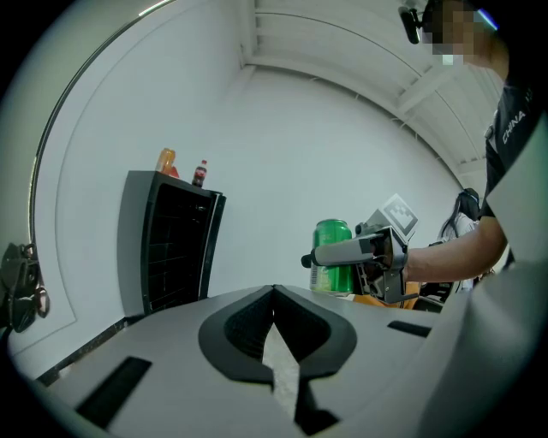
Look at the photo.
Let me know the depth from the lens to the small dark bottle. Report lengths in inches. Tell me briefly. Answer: 24.6 in or so.
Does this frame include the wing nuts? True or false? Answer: false
